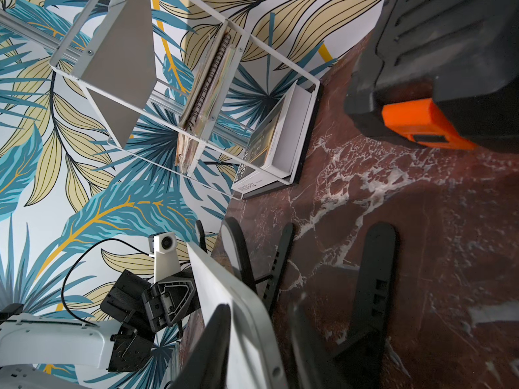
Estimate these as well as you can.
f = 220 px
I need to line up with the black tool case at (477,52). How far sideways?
My estimate is 0.097 m to the right.
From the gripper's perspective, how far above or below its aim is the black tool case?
Go 0.094 m up.
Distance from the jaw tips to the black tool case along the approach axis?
About 0.052 m, forward only.
